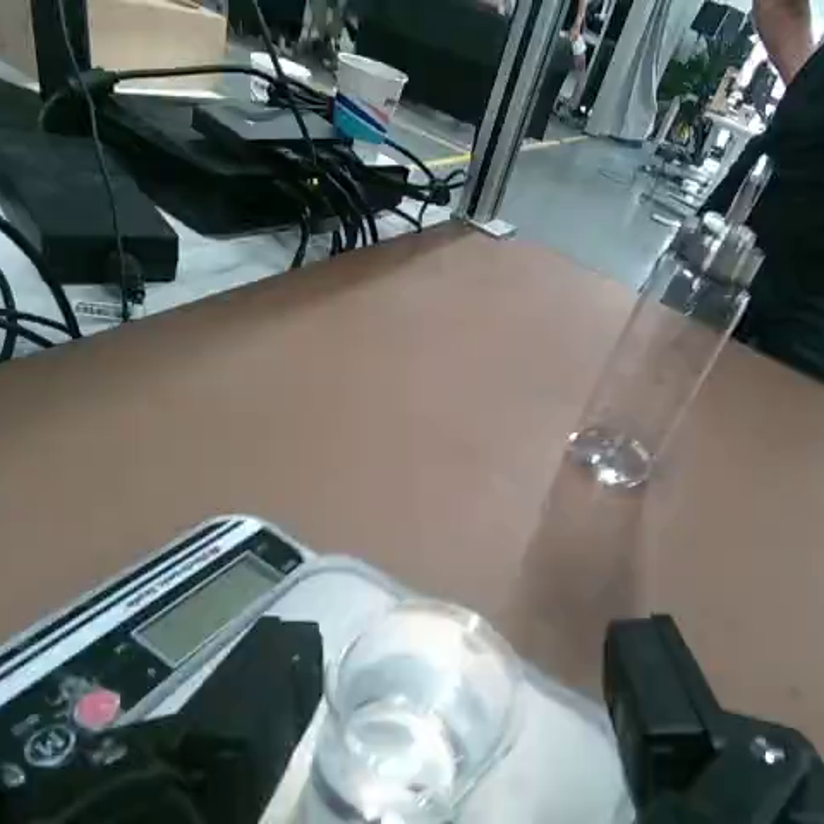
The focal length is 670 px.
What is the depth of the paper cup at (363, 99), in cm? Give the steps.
Physical span ≈ 5.7 cm
Endpoints: (337, 90), (393, 110)
Span in the image = sqrt((393 - 337)^2 + (110 - 90)^2) = 59 px
Distance from the camera = focal length * physical span / span in the image = 670 * 5.7 / 59 = 64.7 cm
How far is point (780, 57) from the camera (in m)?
1.008
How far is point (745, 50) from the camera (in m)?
5.970
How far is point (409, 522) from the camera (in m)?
0.348
